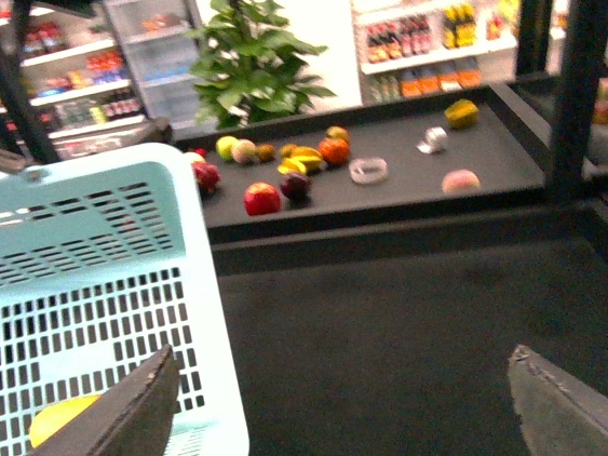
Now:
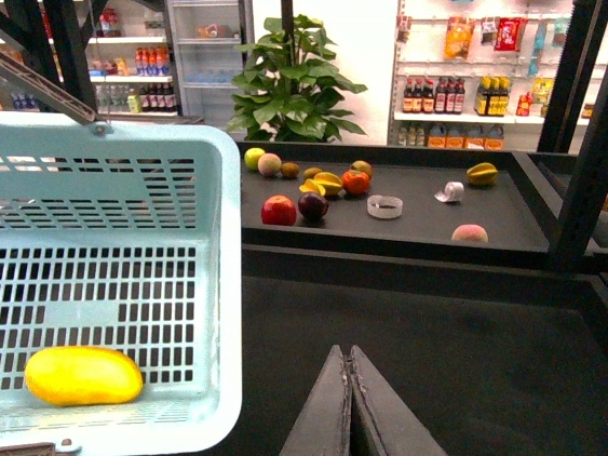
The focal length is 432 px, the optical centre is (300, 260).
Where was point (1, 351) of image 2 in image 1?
[5, 418]
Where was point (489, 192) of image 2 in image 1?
[473, 132]
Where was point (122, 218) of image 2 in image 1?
[93, 255]
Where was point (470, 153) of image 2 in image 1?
[447, 96]
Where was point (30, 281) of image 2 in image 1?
[17, 339]
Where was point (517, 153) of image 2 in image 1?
[495, 85]
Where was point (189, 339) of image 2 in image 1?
[192, 364]
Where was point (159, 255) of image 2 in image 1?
[142, 283]
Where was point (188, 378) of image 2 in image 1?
[200, 404]
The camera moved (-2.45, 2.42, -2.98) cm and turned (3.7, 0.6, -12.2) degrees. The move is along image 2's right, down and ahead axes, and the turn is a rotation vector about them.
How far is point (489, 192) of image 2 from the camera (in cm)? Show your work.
In image 1: (473, 132)
Lens distortion: small
Corrected for the turn = (473, 132) rotated by (-3.7, -0.6, 12.2) degrees = (485, 200)
Parallax in y = 200 − 192 = 8 px, too small to triangulate
Depth by eye ≈ 128.6 cm
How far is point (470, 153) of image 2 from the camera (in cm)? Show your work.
In image 1: (447, 96)
Lens distortion: small
Corrected for the turn = (447, 96) rotated by (-3.7, -0.6, 12.2) degrees = (467, 161)
Parallax in y = 161 − 153 = 8 px, too small to triangulate
Depth by eye ≈ 146.1 cm
